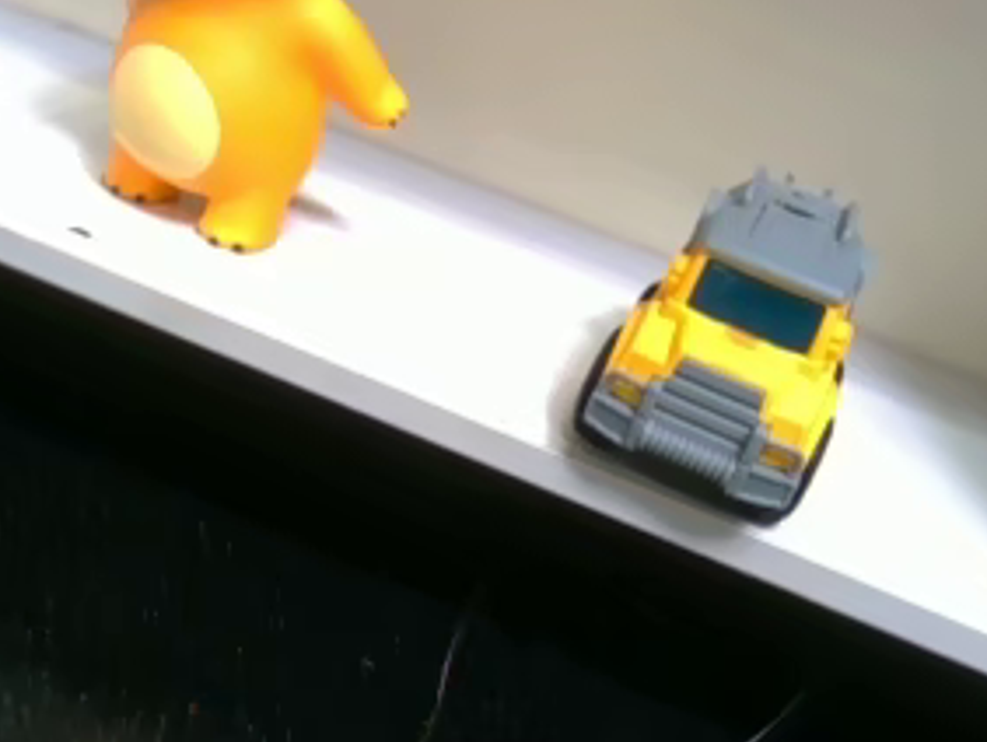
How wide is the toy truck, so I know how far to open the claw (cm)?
5.4

